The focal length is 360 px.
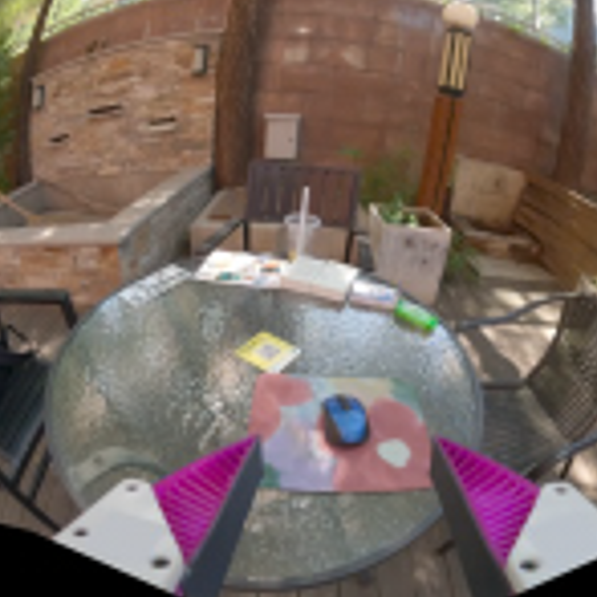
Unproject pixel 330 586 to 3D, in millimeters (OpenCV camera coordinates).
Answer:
(62, 852, 788)

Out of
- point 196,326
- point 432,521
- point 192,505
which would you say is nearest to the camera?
point 192,505

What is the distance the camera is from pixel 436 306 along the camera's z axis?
7.146 feet

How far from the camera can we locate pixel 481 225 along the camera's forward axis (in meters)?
3.443

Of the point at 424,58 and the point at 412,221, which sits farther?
the point at 424,58

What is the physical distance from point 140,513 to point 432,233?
2011 mm

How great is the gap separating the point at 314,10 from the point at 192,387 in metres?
3.590

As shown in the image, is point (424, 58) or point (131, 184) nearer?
point (424, 58)

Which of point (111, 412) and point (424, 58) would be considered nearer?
point (111, 412)

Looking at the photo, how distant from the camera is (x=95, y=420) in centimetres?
45.3

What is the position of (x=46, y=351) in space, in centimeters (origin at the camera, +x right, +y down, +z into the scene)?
(-143.4, 27.1, 158.9)

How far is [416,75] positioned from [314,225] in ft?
9.992

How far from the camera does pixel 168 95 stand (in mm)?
2891

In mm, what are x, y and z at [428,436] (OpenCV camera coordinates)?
(185, 202, 465)

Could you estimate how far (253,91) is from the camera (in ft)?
10.055

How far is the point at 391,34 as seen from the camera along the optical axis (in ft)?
8.710

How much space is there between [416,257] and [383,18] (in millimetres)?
2587

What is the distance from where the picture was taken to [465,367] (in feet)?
1.957

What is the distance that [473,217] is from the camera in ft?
11.256

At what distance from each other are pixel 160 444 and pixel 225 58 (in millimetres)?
3219

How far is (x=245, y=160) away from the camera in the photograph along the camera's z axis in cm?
333.3

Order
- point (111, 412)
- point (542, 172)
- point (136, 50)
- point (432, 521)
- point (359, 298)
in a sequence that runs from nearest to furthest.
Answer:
point (432, 521)
point (111, 412)
point (359, 298)
point (136, 50)
point (542, 172)

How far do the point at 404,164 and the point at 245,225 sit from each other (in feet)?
7.967
